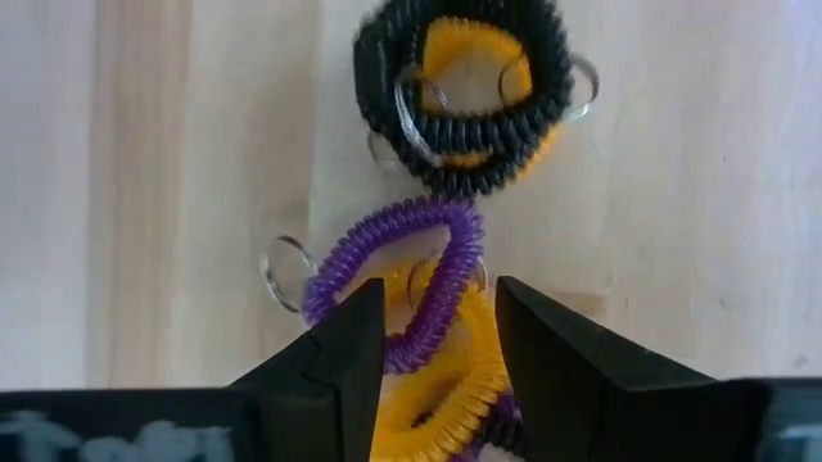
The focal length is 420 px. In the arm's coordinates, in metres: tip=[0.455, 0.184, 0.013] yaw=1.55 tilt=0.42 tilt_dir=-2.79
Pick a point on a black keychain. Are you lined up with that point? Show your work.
Black keychain: pixel (469, 122)
Spot straight below the gripper: (449, 300)
Error right in the picture: about 0.006 m
Error up in the picture: about 0.043 m
Picture right, in the arm's axes = (cos(yaw), sin(yaw)) = (cos(1.55), sin(1.55)) = (0.021, 1.000)
Picture up, in the arm's axes = (-sin(yaw), cos(yaw)) = (-1.000, 0.021)
Move = error right * picture right + error up * picture up = 0.006 * (0.021, 1.000) + 0.043 * (-1.000, 0.021) = (-0.043, 0.007) m
New position = tip + move = (0.455, 0.184) + (-0.043, 0.007) = (0.412, 0.191) m
Distance to move = sqrt((-0.043)^2 + 0.007^2) = 0.044 m
Lined up (within 0.02 m)? 0.044 >= 0.02, so no
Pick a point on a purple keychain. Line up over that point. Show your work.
Purple keychain: pixel (411, 277)
Spot straight below the gripper: (449, 300)
Error right in the picture: about -0.011 m
Error up in the picture: about 0.005 m
Picture right, in the arm's axes = (cos(yaw), sin(yaw)) = (cos(1.55), sin(1.55)) = (0.021, 1.000)
Picture up, in the arm's axes = (-sin(yaw), cos(yaw)) = (-1.000, 0.021)
Move = error right * picture right + error up * picture up = -0.011 * (0.021, 1.000) + 0.005 * (-1.000, 0.021) = (-0.005, -0.011) m
New position = tip + move = (0.455, 0.184) + (-0.005, -0.011) = (0.450, 0.173) m
Distance to move = sqrt((-0.005)^2 + (-0.011)^2) = 0.012 m
Lined up before moving (within 0.02 m)? 0.012 < 0.02, so yes
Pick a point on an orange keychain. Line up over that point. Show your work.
Orange keychain: pixel (442, 377)
Spot straight below the gripper: (449, 300)
Error right in the picture: about -0.002 m
Error up in the picture: about -0.022 m
Picture right, in the arm's axes = (cos(yaw), sin(yaw)) = (cos(1.55), sin(1.55)) = (0.021, 1.000)
Picture up, in the arm's axes = (-sin(yaw), cos(yaw)) = (-1.000, 0.021)
Move = error right * picture right + error up * picture up = -0.002 * (0.021, 1.000) + (-0.022) * (-1.000, 0.021) = (0.022, -0.002) m
New position = tip + move = (0.455, 0.184) + (0.022, -0.002) = (0.477, 0.182) m
Distance to move = sqrt(0.022^2 + (-0.002)^2) = 0.022 m
Lined up before moving (within 0.02 m)? 0.022 >= 0.02, so no
